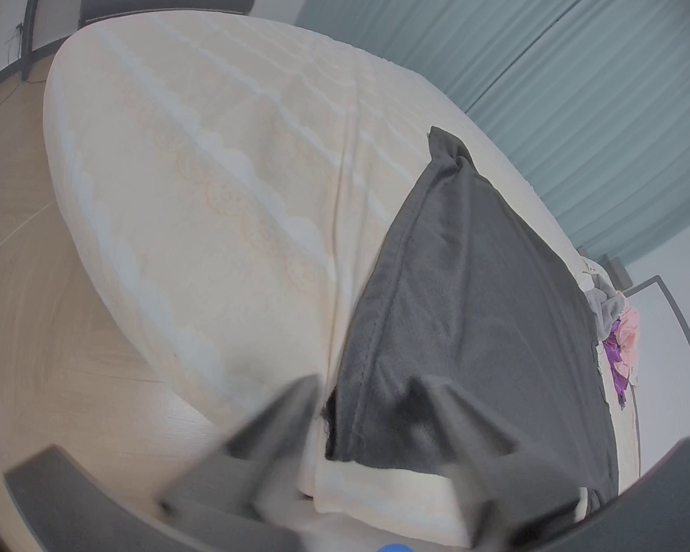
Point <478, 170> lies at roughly 38.3cm from the camera.
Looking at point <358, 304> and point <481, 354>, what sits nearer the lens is point <358, 304>.
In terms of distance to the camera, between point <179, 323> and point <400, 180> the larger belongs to point <400, 180>.
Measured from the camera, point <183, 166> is 10.4cm away.
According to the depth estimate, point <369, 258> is 13.8cm from the camera.
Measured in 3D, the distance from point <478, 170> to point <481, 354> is 39.5cm.
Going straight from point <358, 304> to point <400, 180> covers 14.0cm.
